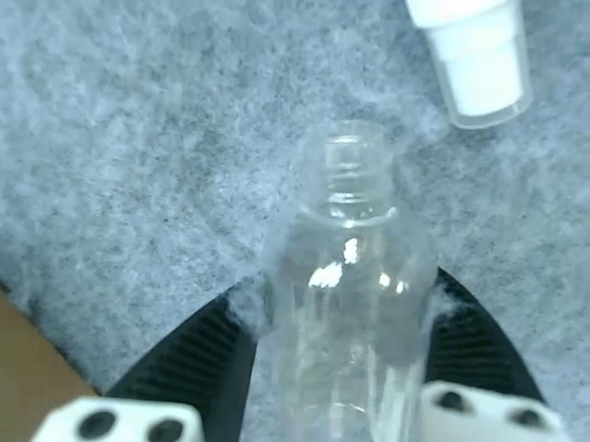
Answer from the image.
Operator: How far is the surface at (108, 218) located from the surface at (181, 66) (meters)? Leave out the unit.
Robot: 0.048
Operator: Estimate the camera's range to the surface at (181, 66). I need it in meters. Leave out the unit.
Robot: 0.097
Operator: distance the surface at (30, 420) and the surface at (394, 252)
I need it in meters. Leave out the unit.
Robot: 0.113
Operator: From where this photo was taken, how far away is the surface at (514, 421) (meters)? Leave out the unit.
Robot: 0.072
